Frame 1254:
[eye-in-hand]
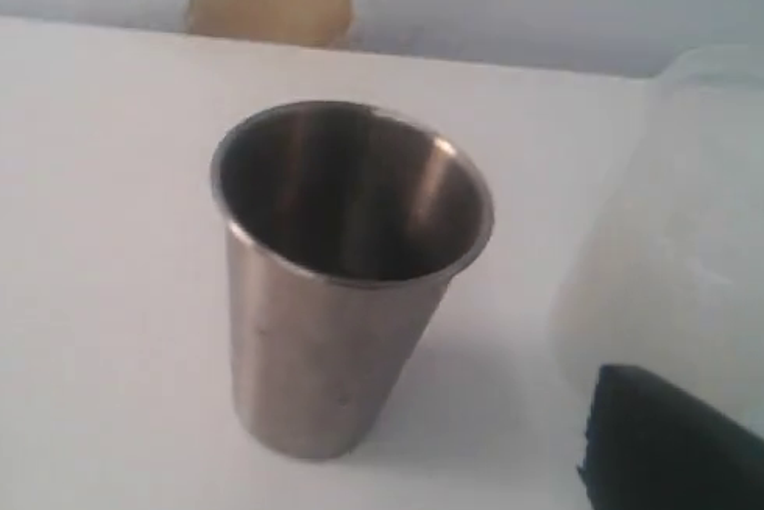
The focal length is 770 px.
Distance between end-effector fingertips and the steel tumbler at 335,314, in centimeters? around 9.6 centimeters
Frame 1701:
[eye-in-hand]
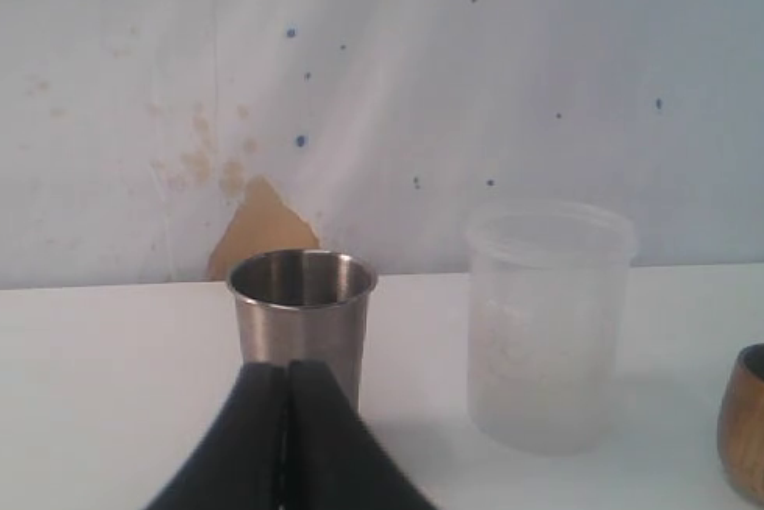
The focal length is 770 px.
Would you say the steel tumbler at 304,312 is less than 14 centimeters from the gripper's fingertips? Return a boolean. false
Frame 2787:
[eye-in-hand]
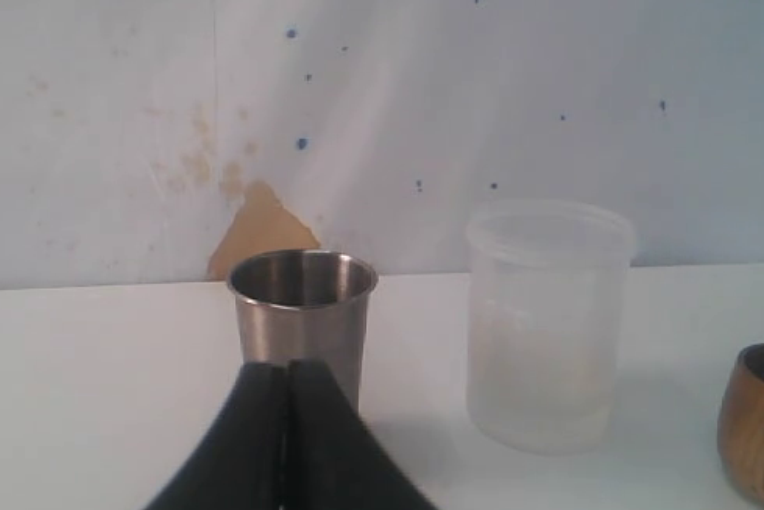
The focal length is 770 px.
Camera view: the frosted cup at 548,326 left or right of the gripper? right
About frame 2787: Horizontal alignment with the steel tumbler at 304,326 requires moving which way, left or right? right
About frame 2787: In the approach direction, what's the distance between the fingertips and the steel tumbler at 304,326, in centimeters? around 25.4 centimeters
